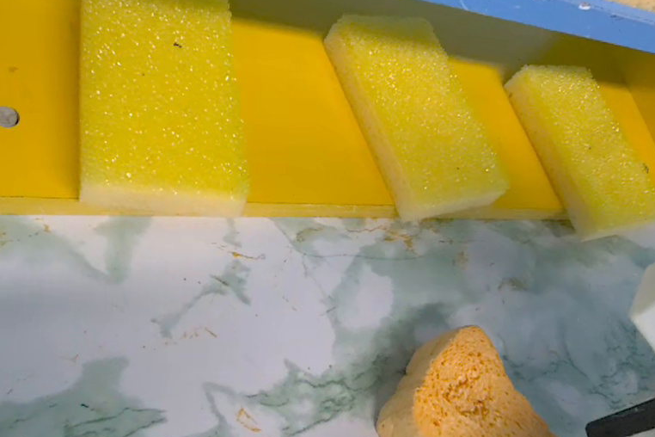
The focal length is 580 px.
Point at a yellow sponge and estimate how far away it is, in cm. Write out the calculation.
Location: (161, 130)
Edges: (80, 83), (235, 83)
Span in pixels = 235 - 80 = 155 px
Actual span ~ 6.9 cm
Depth = focal length * actual span / span in pixels = 580 * 6.9 / 155 = 25.8 cm
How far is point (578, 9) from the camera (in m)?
0.205
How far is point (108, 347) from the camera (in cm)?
23.3
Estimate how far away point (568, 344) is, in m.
0.343
